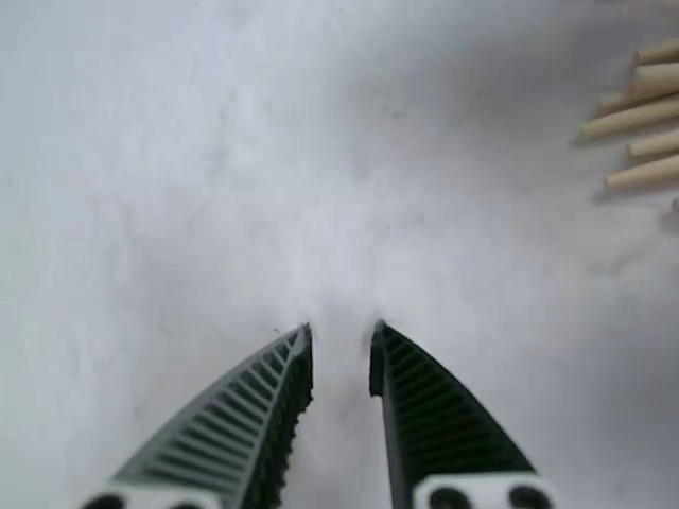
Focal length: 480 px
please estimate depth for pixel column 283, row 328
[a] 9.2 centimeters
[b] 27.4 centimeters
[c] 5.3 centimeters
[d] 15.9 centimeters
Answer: d
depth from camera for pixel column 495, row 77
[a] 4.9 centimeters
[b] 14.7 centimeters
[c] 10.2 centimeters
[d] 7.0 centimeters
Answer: b
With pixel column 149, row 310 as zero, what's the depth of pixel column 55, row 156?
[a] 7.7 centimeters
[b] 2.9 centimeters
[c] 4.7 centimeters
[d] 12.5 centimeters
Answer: b
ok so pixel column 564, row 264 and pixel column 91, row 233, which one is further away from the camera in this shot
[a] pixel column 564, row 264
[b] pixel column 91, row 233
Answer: b
